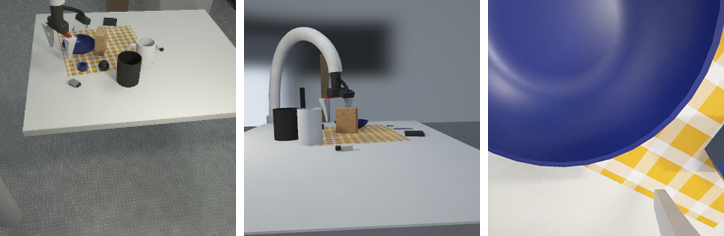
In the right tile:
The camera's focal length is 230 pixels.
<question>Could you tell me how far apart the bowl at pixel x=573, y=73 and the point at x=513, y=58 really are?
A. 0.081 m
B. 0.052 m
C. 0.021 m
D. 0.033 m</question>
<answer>D</answer>
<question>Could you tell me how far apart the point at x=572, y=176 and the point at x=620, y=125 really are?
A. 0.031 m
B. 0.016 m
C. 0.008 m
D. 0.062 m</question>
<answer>D</answer>
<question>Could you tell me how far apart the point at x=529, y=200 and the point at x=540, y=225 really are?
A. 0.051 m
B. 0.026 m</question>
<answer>B</answer>
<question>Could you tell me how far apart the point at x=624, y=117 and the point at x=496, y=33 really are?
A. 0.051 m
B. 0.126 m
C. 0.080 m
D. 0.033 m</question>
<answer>C</answer>
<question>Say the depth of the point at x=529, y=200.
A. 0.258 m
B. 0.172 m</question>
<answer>B</answer>
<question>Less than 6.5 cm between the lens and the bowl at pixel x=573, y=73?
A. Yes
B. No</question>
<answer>B</answer>
